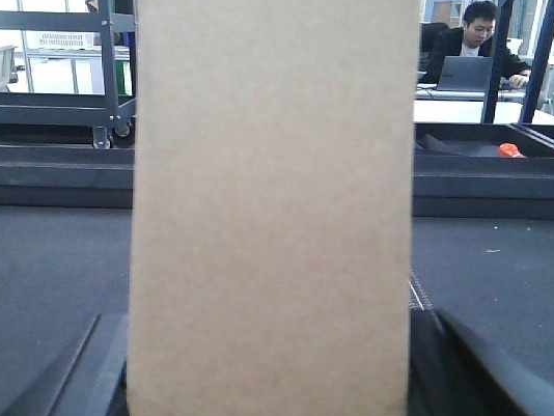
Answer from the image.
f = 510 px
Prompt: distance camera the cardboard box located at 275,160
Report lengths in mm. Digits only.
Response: 91

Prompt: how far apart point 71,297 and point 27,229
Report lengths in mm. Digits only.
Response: 264

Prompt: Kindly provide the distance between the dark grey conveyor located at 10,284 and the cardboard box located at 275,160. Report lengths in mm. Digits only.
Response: 713

